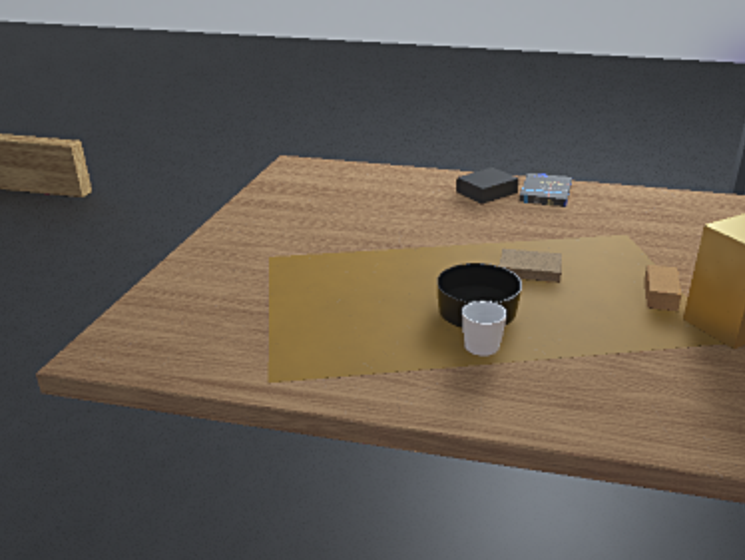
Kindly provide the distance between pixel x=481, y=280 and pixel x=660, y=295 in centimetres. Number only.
22.4

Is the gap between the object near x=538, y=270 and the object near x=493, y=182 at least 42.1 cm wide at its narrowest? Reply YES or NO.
NO

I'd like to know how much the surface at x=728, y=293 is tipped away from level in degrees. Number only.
90

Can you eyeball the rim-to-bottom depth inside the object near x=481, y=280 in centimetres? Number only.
3.1

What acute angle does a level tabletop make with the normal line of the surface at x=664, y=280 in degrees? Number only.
90

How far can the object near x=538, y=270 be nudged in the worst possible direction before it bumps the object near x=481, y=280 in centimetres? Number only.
4.4

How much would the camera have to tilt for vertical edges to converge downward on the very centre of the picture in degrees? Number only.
62

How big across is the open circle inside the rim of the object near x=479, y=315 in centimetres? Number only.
4.7

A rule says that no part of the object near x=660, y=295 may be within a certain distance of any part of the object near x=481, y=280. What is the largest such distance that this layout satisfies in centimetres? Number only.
16.2

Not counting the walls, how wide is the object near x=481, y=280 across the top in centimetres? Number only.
10.1

